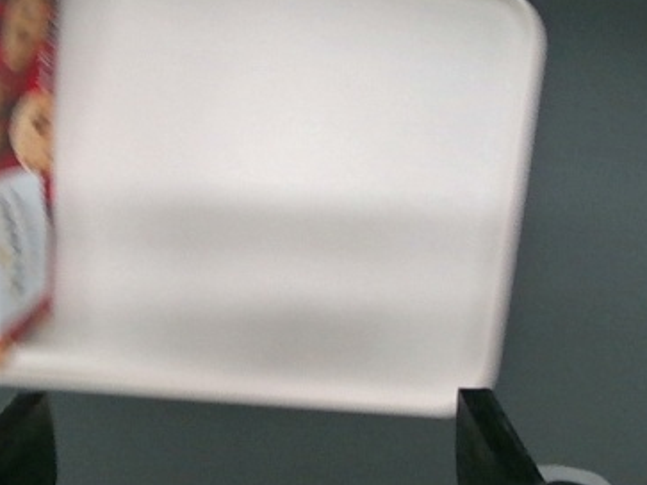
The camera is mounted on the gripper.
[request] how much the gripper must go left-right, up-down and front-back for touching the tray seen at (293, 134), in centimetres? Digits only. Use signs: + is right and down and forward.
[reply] 0.9, -3.3, 25.0
